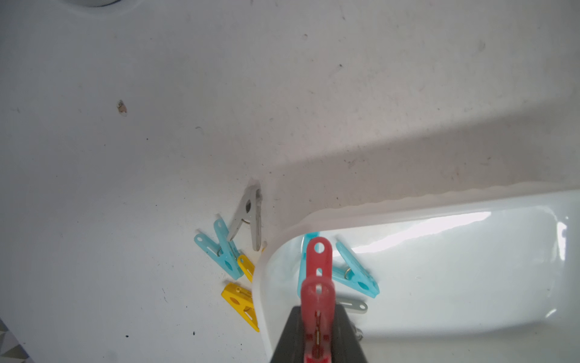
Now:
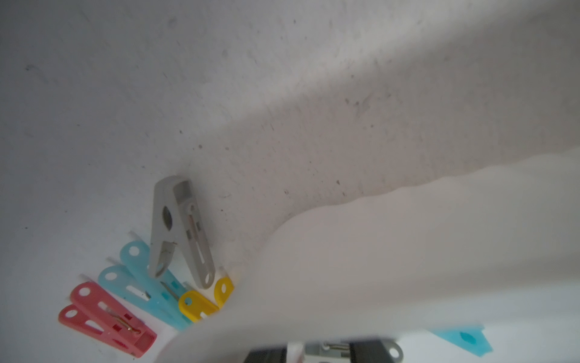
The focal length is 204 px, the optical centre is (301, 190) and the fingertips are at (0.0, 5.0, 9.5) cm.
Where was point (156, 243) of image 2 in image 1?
[237, 219]
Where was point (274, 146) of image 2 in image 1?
[307, 177]
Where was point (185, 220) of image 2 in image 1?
[256, 209]
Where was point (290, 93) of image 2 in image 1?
[318, 154]
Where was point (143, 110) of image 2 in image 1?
[246, 152]
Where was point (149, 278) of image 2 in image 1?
[226, 241]
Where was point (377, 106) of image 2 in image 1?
[358, 164]
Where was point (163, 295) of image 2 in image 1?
[230, 253]
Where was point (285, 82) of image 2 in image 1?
[317, 149]
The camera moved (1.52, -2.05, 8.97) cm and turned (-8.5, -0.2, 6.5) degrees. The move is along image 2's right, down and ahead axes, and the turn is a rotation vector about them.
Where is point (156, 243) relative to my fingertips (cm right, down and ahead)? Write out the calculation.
In image 1: (237, 219)
Lens distortion: small
With the camera's turn undone = (237, 219) rotated by (8.5, 0.2, -6.5) degrees = (241, 195)
Parallax in x = 241 - 156 = 85 px
Pixels from centre = 241 - 301 = -60 px
Depth = (focal length * move right - pixels from centre * move ahead) / parallax = (204 * 1.52 - (-60) * 8.97) / 85 = (310.08 - (-538.2)) / 85 = 848.28 / 85 = 10.0 cm
Right of the camera = (x - centre x) * depth / focal length = (156 - 301) * 10.0 / 204 = -7.1 cm
Down from the camera = (y - centre y) * depth / focal length = (243 - 190) * 10.0 / 204 = 2.6 cm
Offset = (right, down, depth) - fingertips = (-7.1, 2.6, 10.0) - (0.0, 5.0, 9.5) = (-7.1, -2.4, 0.5) cm
Would closing now pinch that exact spot? no
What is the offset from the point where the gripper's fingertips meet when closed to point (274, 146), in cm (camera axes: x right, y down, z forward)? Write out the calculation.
In image 1: (307, 177)
Lens distortion: small
With the camera's turn undone = (307, 177) rotated by (8.5, 0.2, -6.5) degrees = (305, 146)
Parallax in x = 305 - 274 = 31 px
Pixels from centre = 305 - 301 = 4 px
Depth = (focal length * move right - pixels from centre * move ahead) / parallax = (204 * 1.52 - 4 * 8.97) / 31 = (310.08 - 35.88) / 31 = 274.2 / 31 = 8.8 cm
Right of the camera = (x - centre x) * depth / focal length = (274 - 301) * 8.8 / 204 = -1.2 cm
Down from the camera = (y - centre y) * depth / focal length = (146 - 190) * 8.8 / 204 = -1.9 cm
Offset = (right, down, depth) - fingertips = (-1.2, -1.9, 8.8) - (0.0, 5.0, 9.5) = (-1.2, -6.9, -0.7) cm
Would closing now pinch that exact spot? no
